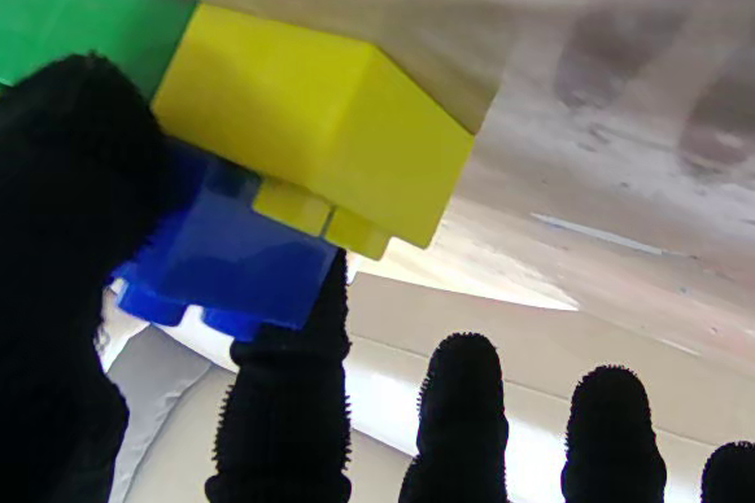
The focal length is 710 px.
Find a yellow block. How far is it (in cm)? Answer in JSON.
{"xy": [283, 96], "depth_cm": 8.2}
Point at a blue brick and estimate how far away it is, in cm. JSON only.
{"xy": [226, 261], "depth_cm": 8.8}
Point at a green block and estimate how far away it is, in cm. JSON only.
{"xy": [35, 18], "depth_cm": 11.3}
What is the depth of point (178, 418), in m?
0.713
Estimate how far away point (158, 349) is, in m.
0.767
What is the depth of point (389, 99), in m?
0.083
